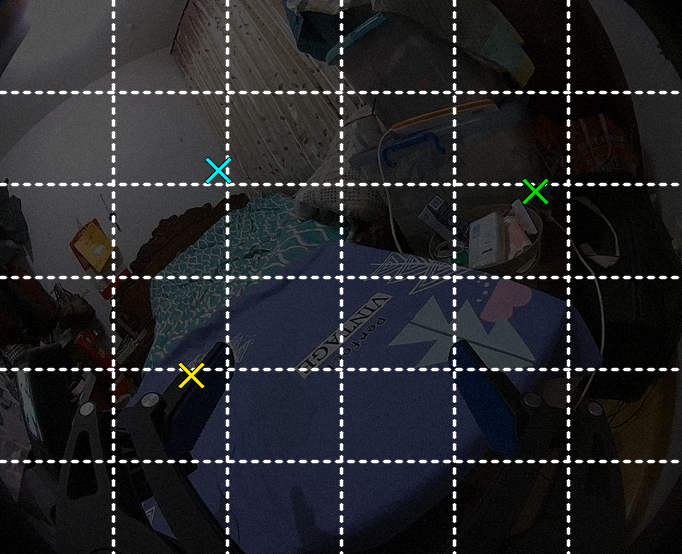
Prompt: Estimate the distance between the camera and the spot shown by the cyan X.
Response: 233.3cm.

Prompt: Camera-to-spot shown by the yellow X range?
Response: 7.9cm.

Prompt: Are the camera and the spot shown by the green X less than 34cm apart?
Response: No.

